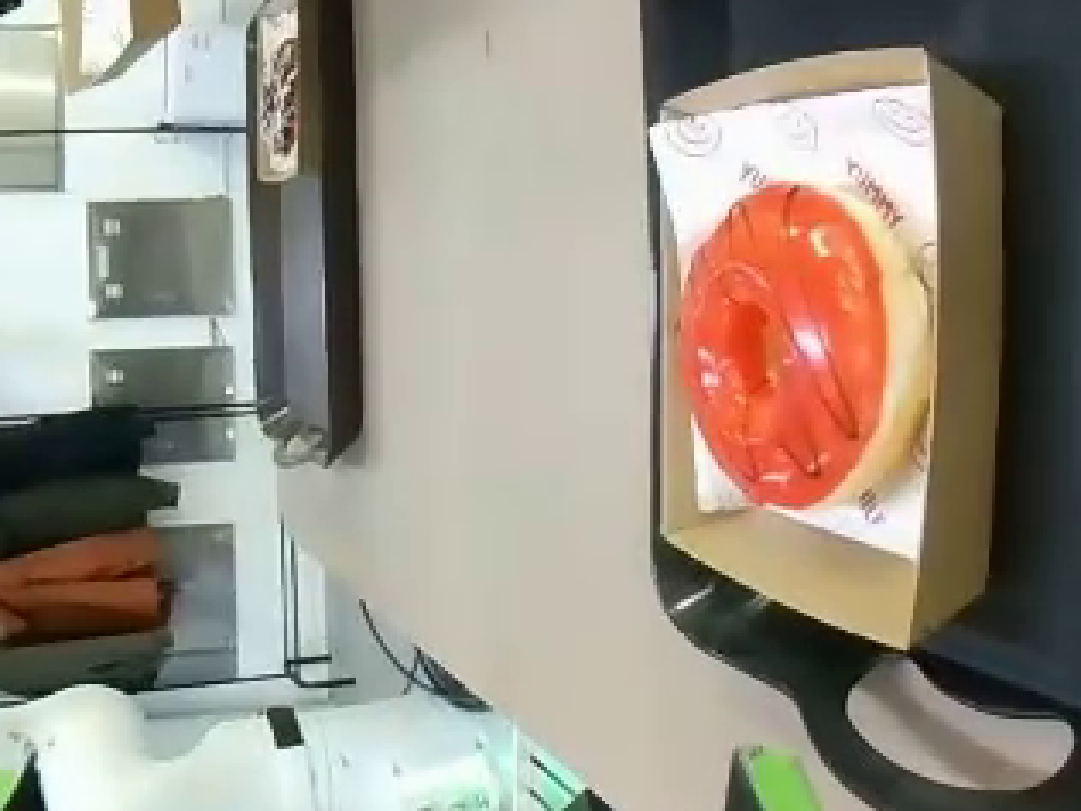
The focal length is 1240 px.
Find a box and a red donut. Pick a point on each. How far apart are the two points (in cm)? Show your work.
Box: pixel (891, 600), depth ≈ 30.4 cm
Red donut: pixel (809, 330), depth ≈ 31.4 cm
Gap in the image plane ≈ 7.4 cm
Depth gap = 31.4 - 30.4 = 1.0 cm
Distance = √(gap in the image plane² + depth gap²) = √(7.4² + 1.0²) = 7.5 cm
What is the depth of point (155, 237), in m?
4.059
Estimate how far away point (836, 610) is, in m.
0.317
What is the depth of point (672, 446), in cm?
40.9
